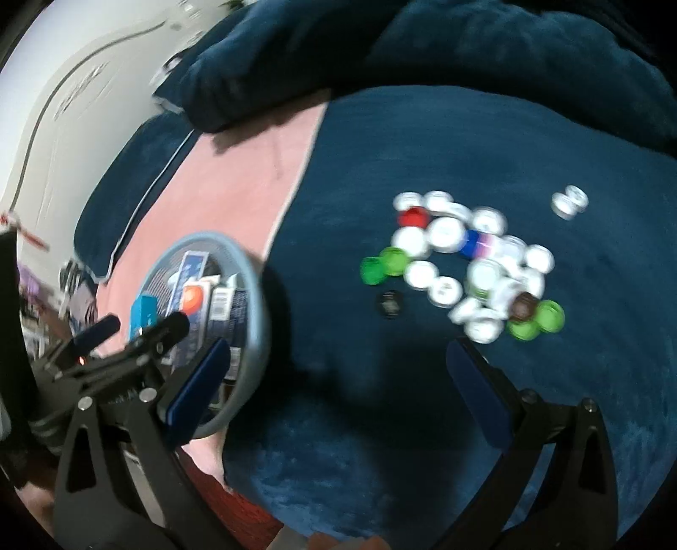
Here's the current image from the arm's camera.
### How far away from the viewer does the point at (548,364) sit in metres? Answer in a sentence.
In this image, the depth of the point at (548,364) is roughly 0.17 m.

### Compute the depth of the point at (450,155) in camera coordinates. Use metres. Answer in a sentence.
In camera coordinates, the point at (450,155) has a depth of 0.30 m.

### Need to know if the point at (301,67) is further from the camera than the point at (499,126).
yes

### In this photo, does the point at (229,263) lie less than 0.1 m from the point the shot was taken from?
no

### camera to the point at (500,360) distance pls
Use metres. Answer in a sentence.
From the look of it, the point at (500,360) is 0.19 m from the camera.

